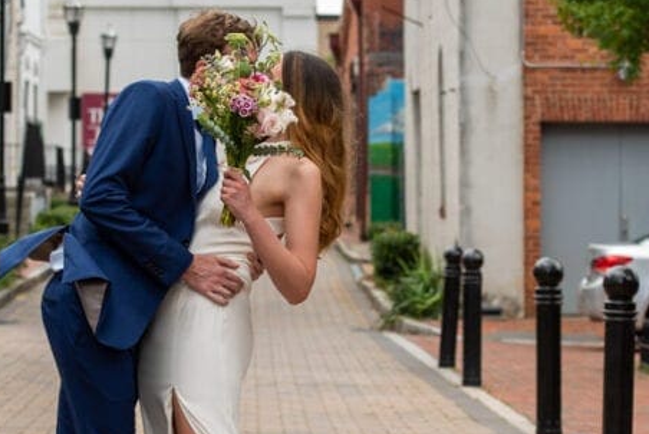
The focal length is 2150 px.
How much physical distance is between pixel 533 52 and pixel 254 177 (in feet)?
68.1

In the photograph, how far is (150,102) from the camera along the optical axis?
6.06 metres

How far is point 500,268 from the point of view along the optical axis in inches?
1058

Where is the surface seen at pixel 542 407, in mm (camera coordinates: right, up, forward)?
(1332, -1168, 13306)

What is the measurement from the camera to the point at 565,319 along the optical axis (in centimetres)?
2640

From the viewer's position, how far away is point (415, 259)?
30198 millimetres

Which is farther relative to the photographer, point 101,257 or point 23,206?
point 23,206

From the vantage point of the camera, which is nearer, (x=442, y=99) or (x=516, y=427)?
(x=516, y=427)

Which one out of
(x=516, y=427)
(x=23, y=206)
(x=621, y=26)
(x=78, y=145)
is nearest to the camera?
(x=516, y=427)

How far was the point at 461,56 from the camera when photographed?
26890 millimetres

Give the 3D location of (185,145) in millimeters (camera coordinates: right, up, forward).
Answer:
(-396, 203, 6141)

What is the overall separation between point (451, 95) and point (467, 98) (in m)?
1.35

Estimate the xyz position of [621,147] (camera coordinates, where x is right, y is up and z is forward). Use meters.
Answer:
(3.65, 0.86, 26.82)

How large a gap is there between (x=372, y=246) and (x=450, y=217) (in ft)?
13.5

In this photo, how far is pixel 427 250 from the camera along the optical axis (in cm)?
3107

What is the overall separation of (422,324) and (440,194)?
5223 mm

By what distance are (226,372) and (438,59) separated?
79.0 ft

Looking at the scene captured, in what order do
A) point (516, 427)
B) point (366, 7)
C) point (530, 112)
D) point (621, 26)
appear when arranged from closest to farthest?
point (516, 427)
point (621, 26)
point (530, 112)
point (366, 7)

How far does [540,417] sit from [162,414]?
7.36m

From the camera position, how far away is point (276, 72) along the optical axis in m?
6.24

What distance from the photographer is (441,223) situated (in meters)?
29.5

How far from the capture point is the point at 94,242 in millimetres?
6088

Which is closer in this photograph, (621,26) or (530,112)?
(621,26)
